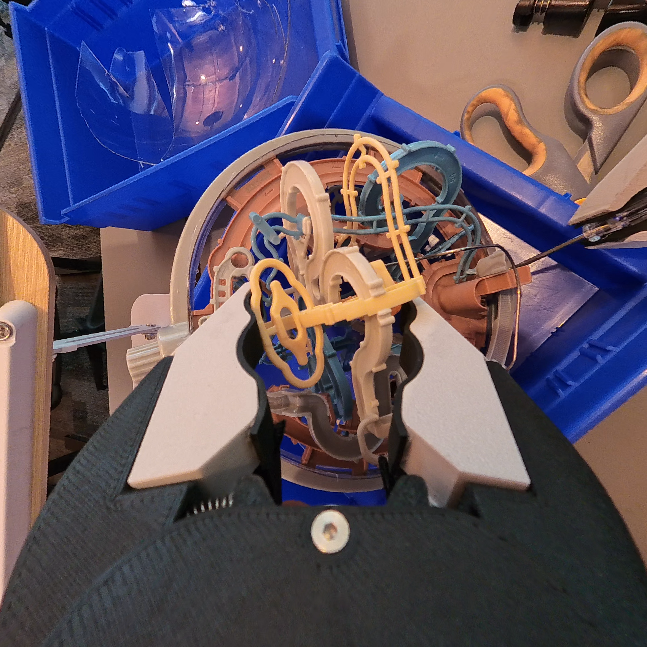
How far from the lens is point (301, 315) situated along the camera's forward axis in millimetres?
106

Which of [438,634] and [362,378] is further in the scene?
[362,378]

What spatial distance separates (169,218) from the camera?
33.6cm

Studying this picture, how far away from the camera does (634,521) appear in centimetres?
20.0

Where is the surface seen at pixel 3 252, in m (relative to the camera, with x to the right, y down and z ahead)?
(-0.193, -0.044, 0.192)

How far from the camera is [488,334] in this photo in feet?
0.62

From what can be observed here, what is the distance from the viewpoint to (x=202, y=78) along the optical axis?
281 mm

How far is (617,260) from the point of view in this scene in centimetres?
15.7

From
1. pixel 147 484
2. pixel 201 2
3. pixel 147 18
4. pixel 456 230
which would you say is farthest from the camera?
pixel 147 18

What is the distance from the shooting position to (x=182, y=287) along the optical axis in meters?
0.15

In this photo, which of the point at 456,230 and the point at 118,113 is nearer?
the point at 456,230

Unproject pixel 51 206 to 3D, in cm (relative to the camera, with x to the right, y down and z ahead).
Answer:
(-25.6, -11.3, 29.8)

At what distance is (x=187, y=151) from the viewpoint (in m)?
0.21

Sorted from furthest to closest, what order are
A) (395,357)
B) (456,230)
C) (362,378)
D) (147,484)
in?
(456,230), (395,357), (362,378), (147,484)

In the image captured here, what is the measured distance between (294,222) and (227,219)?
7.75 inches

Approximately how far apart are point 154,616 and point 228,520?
0.01m

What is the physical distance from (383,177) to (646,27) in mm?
202

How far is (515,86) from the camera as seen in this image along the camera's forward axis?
21.1 cm

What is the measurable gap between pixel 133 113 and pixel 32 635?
1.350ft

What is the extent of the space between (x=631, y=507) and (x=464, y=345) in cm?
22.7

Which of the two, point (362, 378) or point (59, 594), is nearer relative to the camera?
point (59, 594)

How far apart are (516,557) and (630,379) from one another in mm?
120

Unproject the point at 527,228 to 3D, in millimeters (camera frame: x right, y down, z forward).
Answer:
(132, -62, 191)
